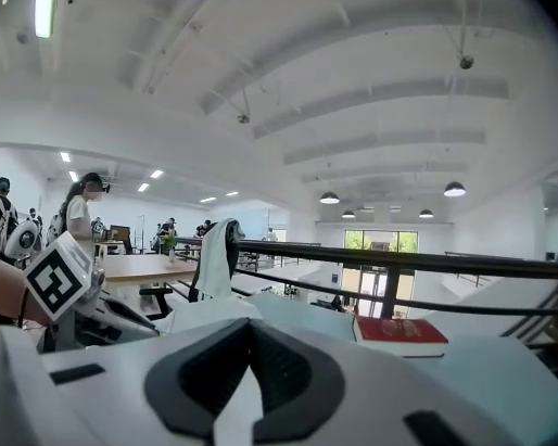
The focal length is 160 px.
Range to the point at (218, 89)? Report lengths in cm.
247.0
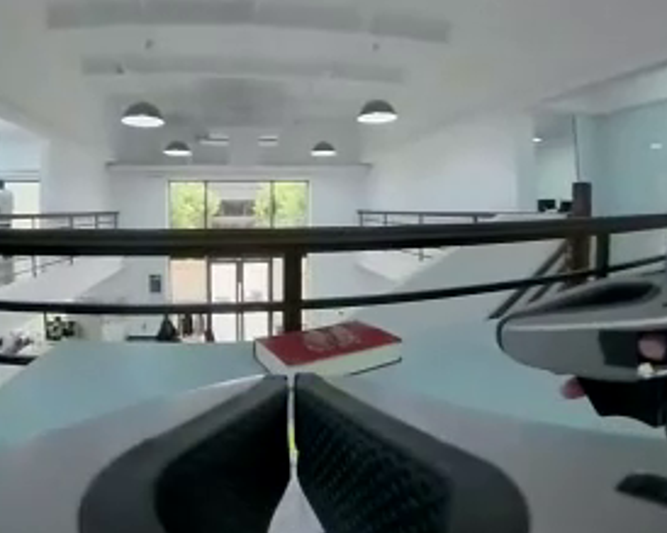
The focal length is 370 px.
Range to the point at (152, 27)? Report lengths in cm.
375.3
